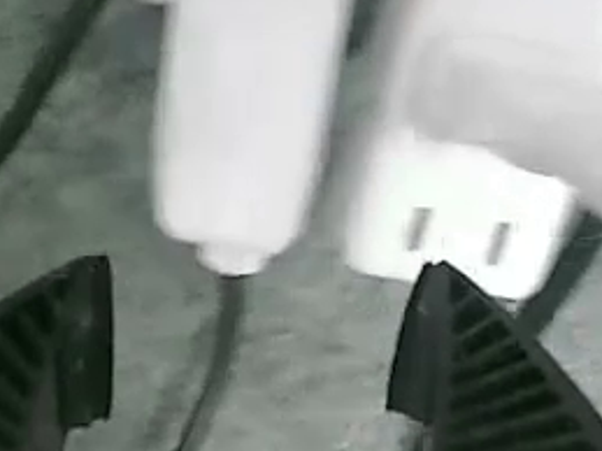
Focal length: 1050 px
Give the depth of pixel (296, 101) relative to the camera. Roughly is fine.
Close to 0.13 metres.

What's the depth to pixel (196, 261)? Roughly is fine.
Pixel (196, 261) sits about 0.18 metres away.

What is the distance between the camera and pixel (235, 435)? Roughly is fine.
The depth is 0.19 metres.

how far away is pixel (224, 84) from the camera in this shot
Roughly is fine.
0.13 metres, roughly.

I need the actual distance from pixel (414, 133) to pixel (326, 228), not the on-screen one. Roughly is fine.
That's roughly 0.04 metres.

